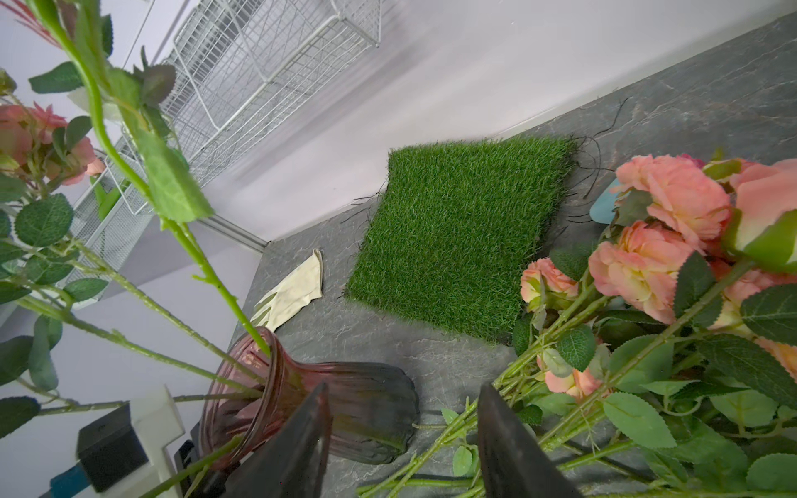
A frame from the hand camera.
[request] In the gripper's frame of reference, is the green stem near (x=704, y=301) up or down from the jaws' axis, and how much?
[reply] down: 3.1 cm
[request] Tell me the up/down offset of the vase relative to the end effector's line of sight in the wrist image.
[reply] down: 20.0 cm
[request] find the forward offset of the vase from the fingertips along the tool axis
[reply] 13.3 cm
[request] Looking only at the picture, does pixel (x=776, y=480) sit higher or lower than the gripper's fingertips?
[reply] lower
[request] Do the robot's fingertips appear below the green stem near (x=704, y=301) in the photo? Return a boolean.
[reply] true
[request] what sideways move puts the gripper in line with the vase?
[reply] left: 2.8 cm
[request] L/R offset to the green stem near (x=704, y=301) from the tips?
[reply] right: 20.8 cm
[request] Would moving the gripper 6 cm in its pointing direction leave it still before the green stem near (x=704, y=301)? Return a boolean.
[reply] true
